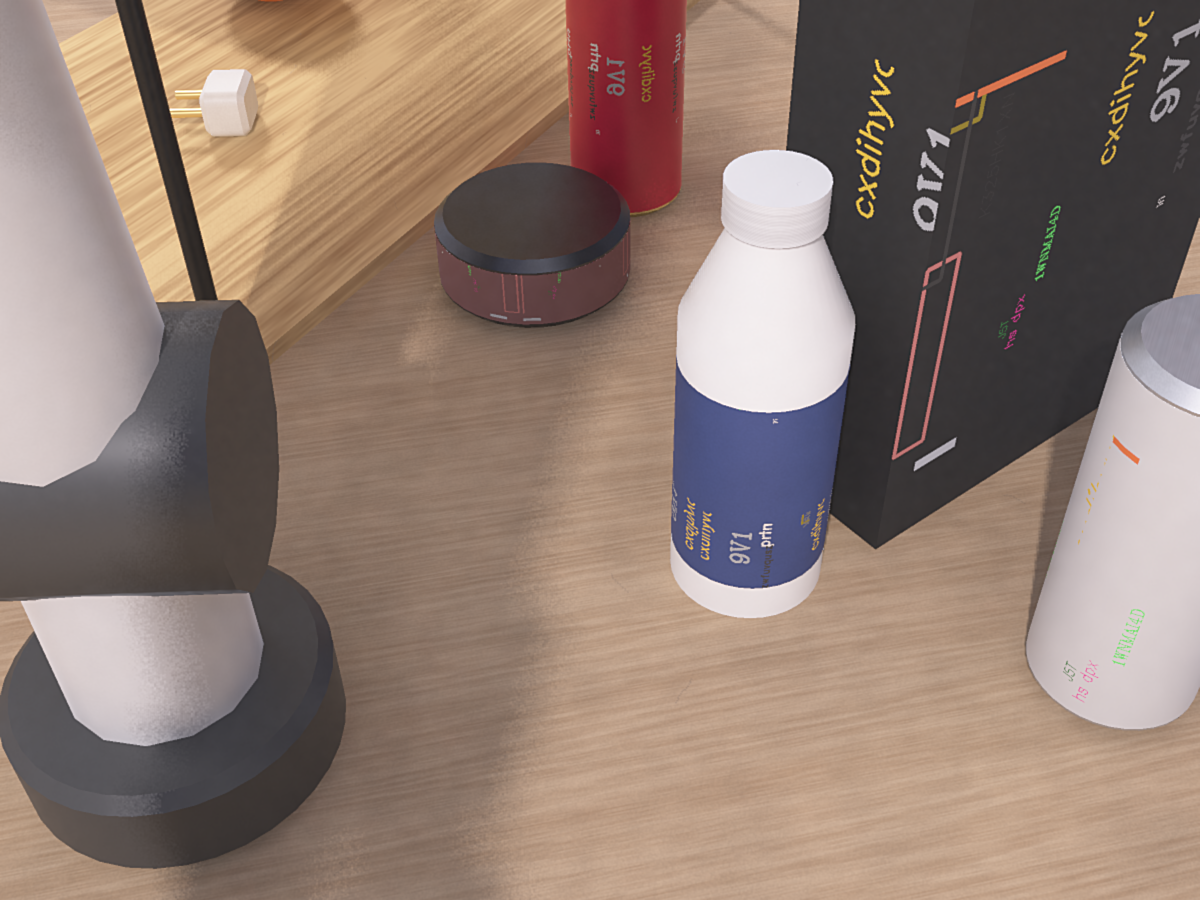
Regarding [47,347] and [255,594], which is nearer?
[47,347]

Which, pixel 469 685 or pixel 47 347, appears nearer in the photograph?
pixel 47 347

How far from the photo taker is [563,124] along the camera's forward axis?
2.314 feet

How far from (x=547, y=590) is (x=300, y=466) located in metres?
0.12

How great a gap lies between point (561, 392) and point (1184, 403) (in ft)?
0.87

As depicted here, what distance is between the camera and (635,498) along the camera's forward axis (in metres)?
0.50

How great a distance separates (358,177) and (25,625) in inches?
11.18

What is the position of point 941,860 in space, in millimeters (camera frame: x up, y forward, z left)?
(-118, 389, -98)

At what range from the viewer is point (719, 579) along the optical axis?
44.7cm

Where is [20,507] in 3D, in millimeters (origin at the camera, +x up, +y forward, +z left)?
(-13, 308, 132)

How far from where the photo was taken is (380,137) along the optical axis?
26.83 inches

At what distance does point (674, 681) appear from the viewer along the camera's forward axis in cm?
43.8

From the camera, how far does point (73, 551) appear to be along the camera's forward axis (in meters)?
0.31

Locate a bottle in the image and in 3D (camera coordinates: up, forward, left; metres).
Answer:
(760, 393), at (0.016, 0.390, -0.046)

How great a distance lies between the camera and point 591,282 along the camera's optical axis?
1.859 feet

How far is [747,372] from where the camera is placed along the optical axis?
1.266 feet

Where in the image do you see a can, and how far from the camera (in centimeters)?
(533, 244), 56.2 centimeters

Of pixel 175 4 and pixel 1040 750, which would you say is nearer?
pixel 1040 750

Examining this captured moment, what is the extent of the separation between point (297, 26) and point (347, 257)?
0.24 m
